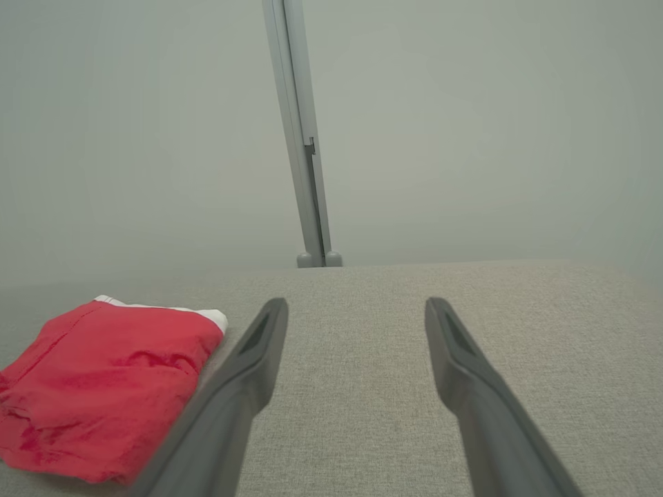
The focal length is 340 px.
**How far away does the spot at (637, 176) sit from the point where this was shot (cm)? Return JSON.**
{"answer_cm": 66}

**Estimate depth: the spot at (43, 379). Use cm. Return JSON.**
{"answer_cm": 26}

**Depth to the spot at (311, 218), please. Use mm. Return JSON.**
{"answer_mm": 813}

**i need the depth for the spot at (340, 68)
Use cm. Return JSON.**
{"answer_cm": 66}

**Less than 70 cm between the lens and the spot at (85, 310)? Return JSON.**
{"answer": true}

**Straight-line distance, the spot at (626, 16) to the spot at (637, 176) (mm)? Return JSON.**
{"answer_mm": 295}

